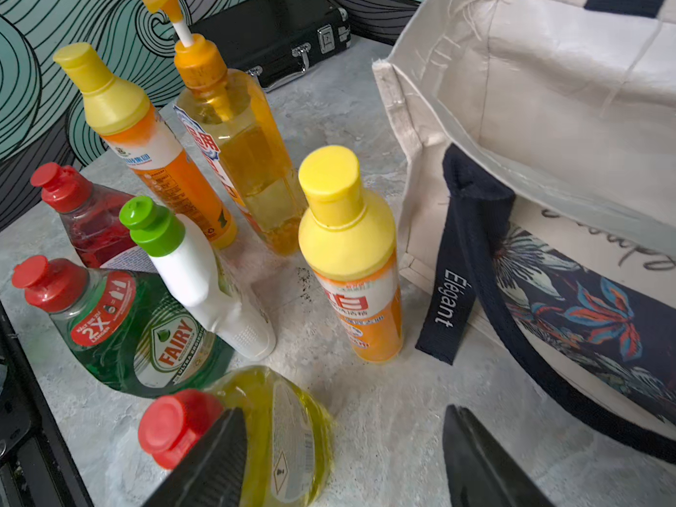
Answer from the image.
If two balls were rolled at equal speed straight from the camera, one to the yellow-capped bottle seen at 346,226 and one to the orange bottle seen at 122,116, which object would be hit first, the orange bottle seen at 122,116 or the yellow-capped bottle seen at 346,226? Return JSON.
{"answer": "the yellow-capped bottle"}
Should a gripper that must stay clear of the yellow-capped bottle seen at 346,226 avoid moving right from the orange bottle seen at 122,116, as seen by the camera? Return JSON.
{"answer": "yes"}
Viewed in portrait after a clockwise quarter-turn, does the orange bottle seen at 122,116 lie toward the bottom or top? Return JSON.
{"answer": "top"}
